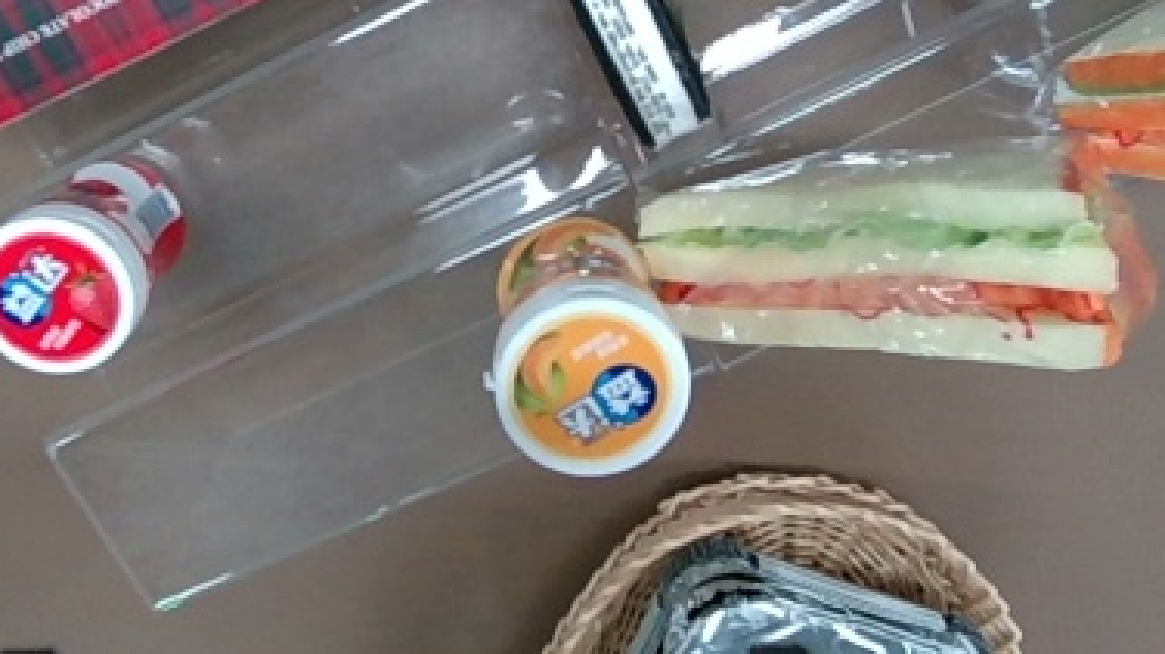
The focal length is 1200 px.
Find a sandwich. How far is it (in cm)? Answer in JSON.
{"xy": [989, 249], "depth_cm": 30.9}
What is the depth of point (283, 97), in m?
0.532
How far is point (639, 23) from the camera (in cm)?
38.8
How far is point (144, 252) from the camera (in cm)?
40.7
